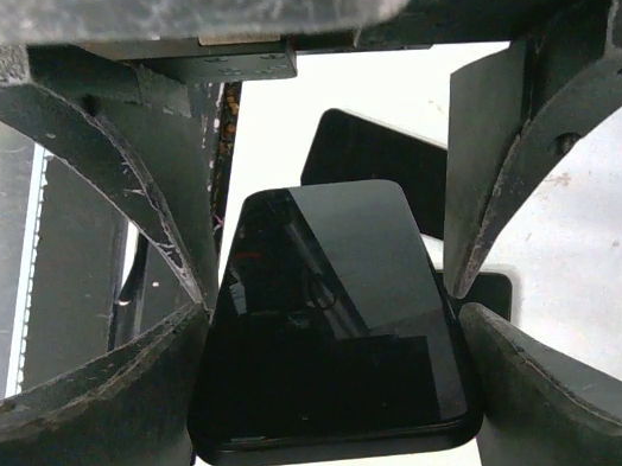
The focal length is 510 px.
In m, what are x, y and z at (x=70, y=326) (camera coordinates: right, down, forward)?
(-0.177, 0.070, 0.384)

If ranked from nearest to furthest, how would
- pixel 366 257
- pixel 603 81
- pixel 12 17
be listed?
pixel 12 17, pixel 603 81, pixel 366 257

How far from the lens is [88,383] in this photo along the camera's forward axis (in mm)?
88

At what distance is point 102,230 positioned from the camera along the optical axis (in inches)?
15.23

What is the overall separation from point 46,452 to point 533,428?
2.93 inches

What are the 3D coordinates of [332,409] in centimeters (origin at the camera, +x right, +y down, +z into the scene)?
(0.5, 4.1, 11.8)

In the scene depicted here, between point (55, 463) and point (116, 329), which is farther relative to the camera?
point (116, 329)

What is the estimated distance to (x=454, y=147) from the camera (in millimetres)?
171

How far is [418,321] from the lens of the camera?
13.9 centimetres

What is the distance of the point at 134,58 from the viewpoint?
0.133 m

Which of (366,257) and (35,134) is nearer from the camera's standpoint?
(35,134)

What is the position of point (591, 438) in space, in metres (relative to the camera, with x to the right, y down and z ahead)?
(0.037, 0.027, 0.065)

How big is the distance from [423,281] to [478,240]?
22 mm

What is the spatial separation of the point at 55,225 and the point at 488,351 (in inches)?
14.03

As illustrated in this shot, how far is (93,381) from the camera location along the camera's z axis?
0.291ft

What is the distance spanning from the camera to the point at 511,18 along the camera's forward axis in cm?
10.7

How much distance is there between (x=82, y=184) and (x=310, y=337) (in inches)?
12.04

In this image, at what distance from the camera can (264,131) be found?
0.399m

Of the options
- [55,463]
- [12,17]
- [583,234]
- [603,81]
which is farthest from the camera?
[583,234]

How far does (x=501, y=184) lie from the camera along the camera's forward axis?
0.136 metres

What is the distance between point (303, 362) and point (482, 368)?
0.044 metres

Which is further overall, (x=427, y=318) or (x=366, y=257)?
(x=366, y=257)

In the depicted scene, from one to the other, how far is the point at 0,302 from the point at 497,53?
1.266 feet
